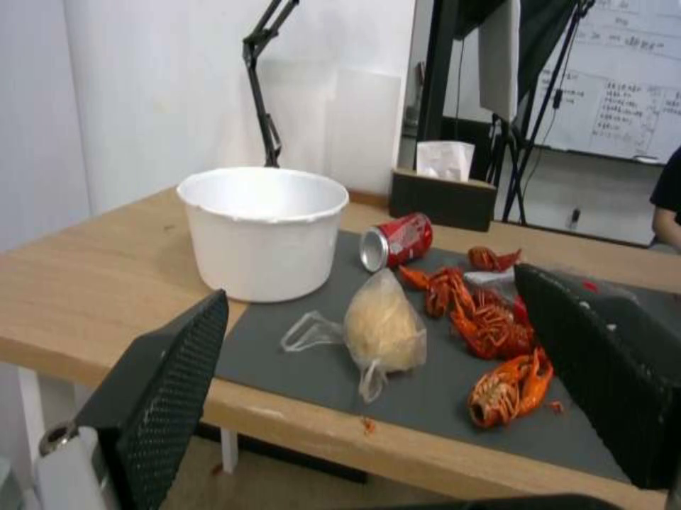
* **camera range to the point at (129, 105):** 98.0 cm
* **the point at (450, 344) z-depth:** 40.5 cm
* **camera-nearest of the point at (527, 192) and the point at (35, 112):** the point at (35, 112)
